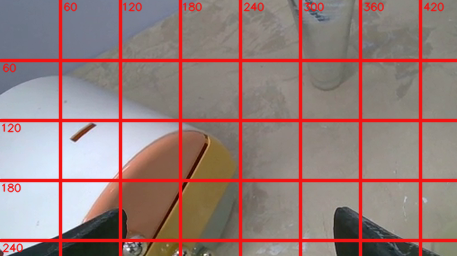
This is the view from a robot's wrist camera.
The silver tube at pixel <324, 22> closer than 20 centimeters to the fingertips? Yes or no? No
